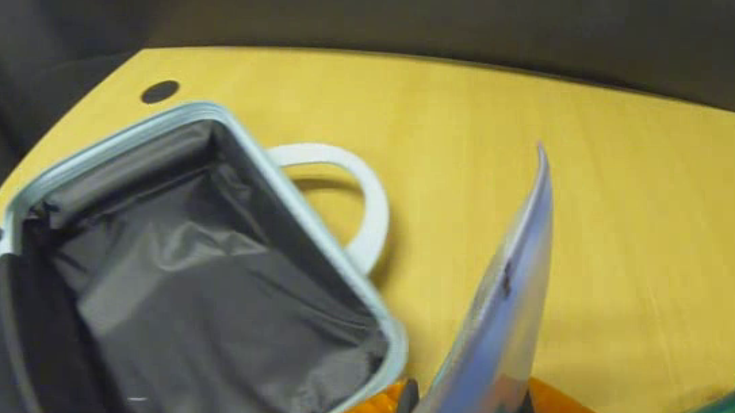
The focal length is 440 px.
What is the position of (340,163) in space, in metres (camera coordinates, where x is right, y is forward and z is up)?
(-0.022, 0.339, 0.038)

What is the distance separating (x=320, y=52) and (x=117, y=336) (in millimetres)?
497

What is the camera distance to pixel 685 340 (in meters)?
0.246

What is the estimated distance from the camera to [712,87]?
45.6 centimetres

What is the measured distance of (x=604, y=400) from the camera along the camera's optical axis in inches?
8.91

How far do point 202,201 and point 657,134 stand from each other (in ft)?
1.678

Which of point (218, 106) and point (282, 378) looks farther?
point (218, 106)

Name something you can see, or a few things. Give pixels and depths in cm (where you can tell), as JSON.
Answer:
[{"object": "tube", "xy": [494, 324]}, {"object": "open suitcase", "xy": [150, 324], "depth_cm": 27.2}]

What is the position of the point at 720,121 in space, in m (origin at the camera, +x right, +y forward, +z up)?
(0.503, 0.464, 0.148)

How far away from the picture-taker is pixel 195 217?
0.339 metres

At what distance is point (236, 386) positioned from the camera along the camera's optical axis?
248mm

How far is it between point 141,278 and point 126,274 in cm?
1.6

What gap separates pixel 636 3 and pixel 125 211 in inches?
24.00

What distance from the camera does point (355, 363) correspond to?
0.254 m

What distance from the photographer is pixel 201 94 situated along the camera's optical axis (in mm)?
523

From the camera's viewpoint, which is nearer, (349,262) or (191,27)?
(349,262)

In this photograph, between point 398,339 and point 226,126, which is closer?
point 398,339

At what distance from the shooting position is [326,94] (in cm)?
50.8
